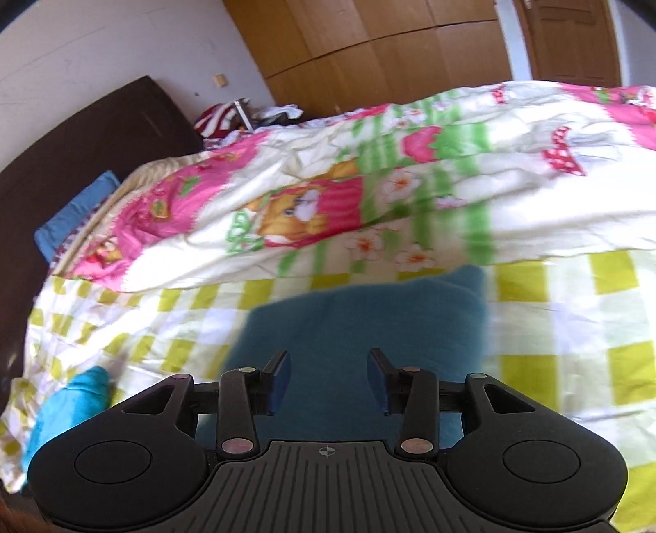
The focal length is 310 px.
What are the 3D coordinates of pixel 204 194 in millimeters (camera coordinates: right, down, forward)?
(-361, -257, 811)

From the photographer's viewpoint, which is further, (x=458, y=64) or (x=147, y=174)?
(x=458, y=64)

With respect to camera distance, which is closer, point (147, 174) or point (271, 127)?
point (147, 174)

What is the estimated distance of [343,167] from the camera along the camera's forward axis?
0.56 m

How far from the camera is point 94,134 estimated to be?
0.81 meters

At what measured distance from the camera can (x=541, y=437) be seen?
0.05 m

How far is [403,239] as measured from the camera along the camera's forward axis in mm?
365

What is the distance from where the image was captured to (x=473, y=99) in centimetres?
63.3

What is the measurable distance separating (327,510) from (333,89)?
2.20m

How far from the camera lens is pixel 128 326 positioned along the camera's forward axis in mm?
503

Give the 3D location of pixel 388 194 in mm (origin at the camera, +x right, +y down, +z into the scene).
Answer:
(84, -126, 414)

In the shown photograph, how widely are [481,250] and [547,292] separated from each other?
93mm

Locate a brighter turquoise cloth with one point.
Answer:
(70, 410)

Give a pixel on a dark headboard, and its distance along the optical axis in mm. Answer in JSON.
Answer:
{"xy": [82, 148], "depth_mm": 775}

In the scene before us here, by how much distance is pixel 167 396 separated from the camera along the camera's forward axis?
7.7 centimetres

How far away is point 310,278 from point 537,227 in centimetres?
28.7

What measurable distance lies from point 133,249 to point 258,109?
1.35 metres

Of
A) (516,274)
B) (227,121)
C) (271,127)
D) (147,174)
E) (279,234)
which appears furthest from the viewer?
(227,121)

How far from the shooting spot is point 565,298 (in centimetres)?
23.1
